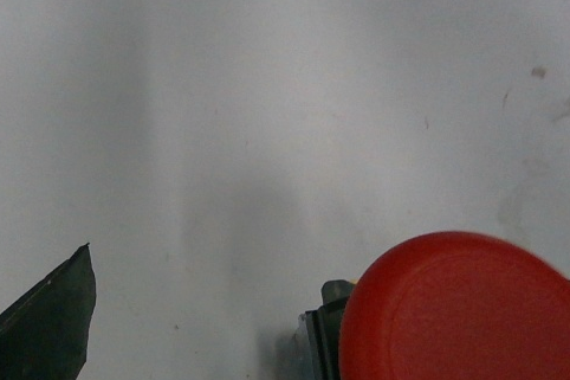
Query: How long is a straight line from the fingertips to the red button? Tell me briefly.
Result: Measured from the fingertips, the red button is 4.2 centimetres away.
